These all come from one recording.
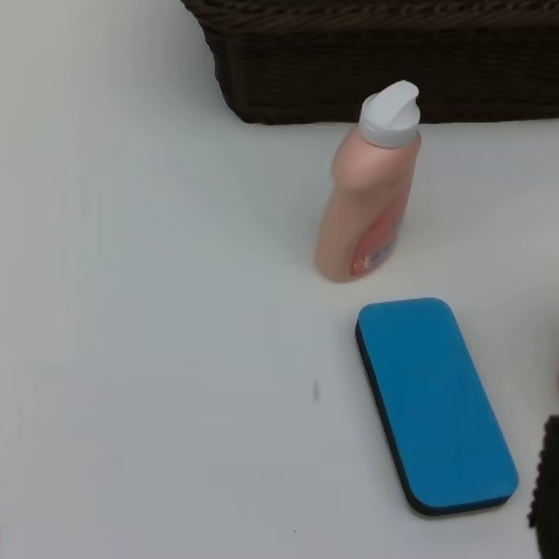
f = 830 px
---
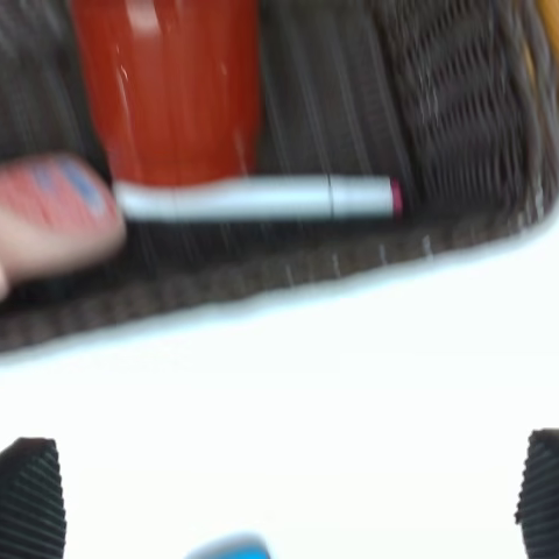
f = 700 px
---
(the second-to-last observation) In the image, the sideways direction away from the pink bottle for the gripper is left.
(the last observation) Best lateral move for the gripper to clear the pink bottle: right.
